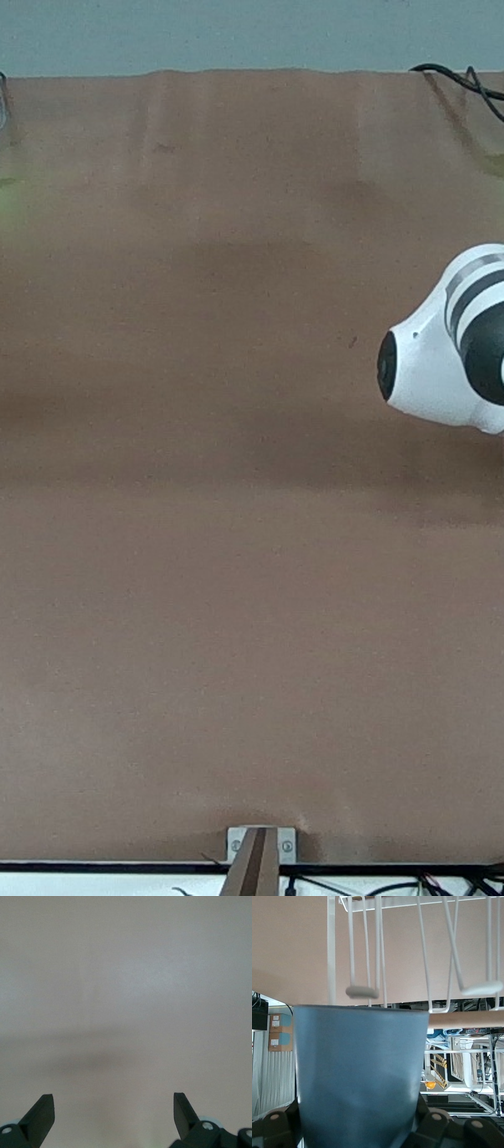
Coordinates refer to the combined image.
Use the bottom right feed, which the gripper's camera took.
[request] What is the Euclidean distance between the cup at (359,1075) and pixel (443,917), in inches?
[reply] 12.1 in
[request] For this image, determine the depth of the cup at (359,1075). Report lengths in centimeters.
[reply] 9.0 cm
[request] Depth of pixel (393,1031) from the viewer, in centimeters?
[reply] 8.9 cm
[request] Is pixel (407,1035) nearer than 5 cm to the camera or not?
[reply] nope
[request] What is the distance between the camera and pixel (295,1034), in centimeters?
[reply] 10.4 cm
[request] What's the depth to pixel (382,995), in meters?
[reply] 0.744 m
